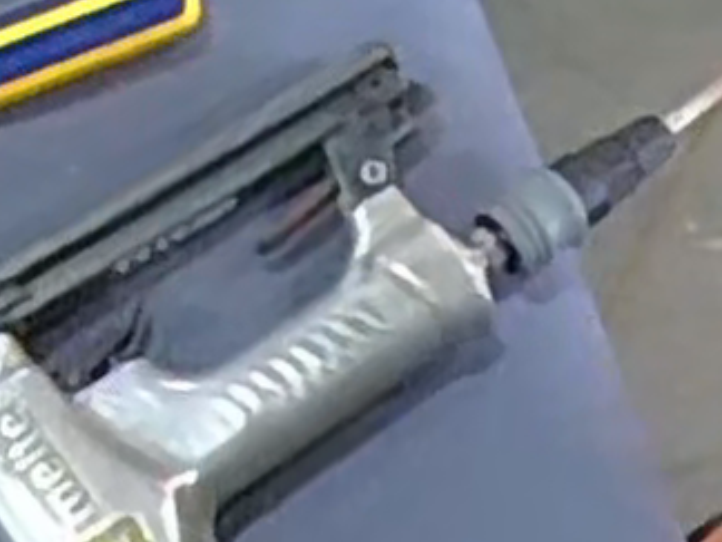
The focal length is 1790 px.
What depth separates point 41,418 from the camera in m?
0.53

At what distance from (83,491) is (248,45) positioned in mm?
178

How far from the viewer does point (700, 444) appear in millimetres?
1347

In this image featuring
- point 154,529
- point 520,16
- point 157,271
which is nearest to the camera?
point 154,529

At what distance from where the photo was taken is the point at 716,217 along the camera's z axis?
4.694 ft

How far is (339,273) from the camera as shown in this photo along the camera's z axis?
1.944 feet

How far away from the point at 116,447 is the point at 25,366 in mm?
37

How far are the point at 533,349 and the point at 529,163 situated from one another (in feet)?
0.21

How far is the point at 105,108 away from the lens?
603mm

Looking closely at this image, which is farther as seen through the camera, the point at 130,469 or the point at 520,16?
the point at 520,16

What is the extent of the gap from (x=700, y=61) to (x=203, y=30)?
0.86 m

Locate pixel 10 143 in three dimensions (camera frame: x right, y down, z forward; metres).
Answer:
(-0.118, -0.043, 0.596)

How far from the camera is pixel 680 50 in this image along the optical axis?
1.43 metres

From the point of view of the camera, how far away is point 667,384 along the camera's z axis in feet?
4.48

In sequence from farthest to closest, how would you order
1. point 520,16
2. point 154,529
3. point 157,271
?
point 520,16 → point 157,271 → point 154,529

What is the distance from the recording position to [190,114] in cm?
60.6

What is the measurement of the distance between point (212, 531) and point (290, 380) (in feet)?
0.17

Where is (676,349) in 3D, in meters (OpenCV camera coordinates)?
(0.242, 0.060, 1.384)

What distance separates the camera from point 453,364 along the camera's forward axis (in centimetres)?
58.9

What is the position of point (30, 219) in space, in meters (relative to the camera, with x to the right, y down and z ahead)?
(-0.110, -0.017, 0.591)

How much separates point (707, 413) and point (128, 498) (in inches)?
35.38

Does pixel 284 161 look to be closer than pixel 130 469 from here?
No
